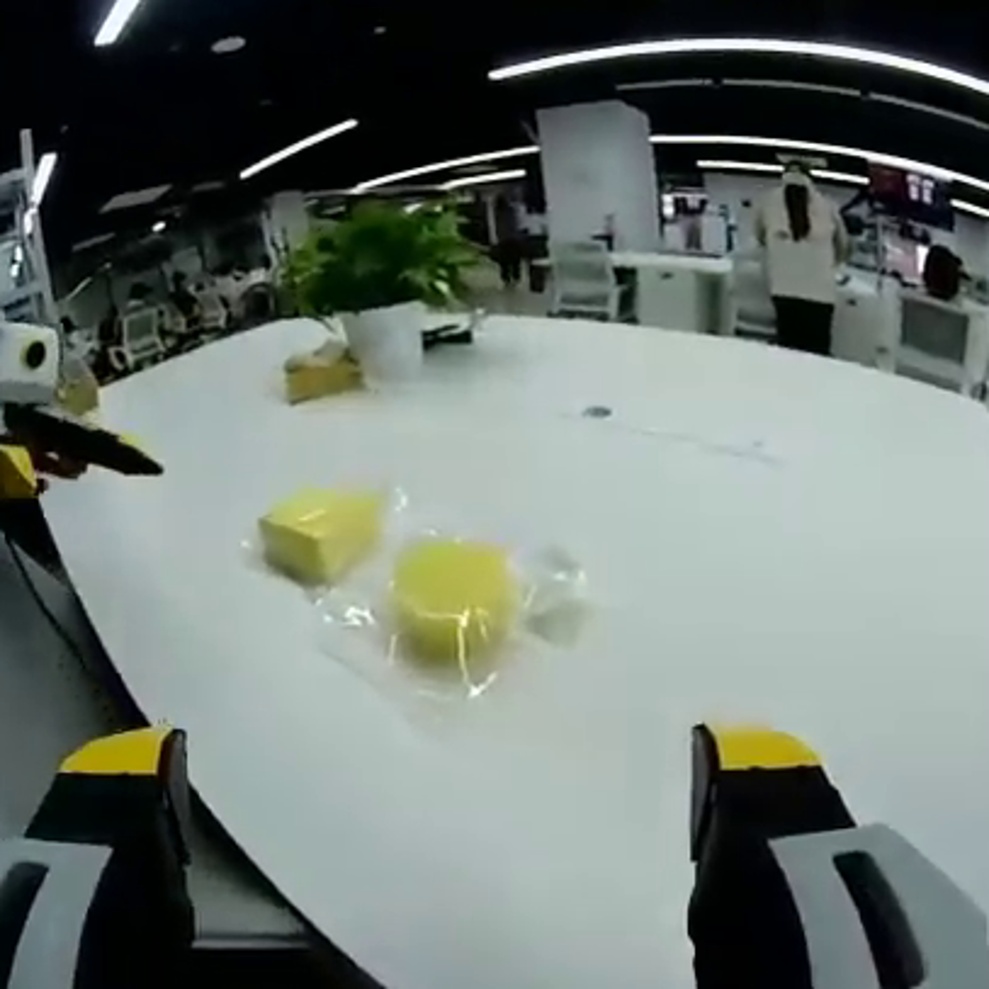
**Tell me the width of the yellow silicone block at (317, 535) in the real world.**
Approximately 98 mm.

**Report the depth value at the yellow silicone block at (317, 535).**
Roughly 387 mm from the viewpoint.

